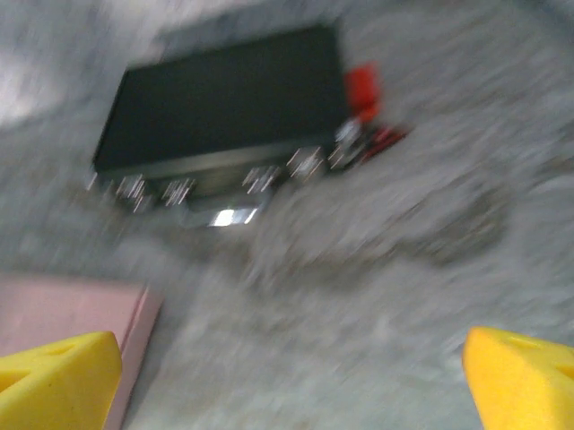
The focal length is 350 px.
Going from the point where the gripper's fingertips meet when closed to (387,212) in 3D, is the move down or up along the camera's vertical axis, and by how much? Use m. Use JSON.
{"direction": "up", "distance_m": 0.038}

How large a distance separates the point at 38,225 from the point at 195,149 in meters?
0.26

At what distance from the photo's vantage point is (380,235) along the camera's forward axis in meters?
0.34

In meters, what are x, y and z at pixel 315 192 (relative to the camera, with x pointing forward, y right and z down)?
(0.379, 0.029, -0.025)

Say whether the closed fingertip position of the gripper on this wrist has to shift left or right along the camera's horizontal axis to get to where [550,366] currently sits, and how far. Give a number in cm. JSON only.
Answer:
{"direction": "right", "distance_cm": 5.1}

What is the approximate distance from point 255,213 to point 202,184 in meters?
0.07

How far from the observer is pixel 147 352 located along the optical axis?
32.7cm

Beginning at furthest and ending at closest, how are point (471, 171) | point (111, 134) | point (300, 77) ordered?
point (111, 134) → point (300, 77) → point (471, 171)

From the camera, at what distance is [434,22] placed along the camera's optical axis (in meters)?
0.48

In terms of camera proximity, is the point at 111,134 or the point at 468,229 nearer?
the point at 468,229

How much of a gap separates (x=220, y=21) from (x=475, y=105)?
39.2cm

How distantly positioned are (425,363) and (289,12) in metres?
0.53

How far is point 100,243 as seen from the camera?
1.351 ft

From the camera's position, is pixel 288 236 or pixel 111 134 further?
pixel 111 134

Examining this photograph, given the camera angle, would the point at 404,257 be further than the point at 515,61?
No

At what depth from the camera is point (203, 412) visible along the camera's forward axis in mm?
289

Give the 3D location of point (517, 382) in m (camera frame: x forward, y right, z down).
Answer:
(0.074, 0.049, 0.036)

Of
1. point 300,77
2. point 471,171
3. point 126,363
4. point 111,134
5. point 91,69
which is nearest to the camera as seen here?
point 126,363

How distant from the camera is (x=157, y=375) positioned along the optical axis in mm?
314

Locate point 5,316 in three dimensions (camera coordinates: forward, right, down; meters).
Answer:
(0.342, -0.279, 0.100)

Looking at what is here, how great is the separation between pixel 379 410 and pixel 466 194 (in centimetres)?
21.0

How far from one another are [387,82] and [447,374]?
0.34 metres

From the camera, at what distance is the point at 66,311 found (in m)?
0.33

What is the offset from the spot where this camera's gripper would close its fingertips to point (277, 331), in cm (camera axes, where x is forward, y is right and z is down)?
(21.6, -1.0, 6.8)

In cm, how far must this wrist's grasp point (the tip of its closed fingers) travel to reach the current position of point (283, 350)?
22.2

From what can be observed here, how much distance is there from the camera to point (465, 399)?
252 mm

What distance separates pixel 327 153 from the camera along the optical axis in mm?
343
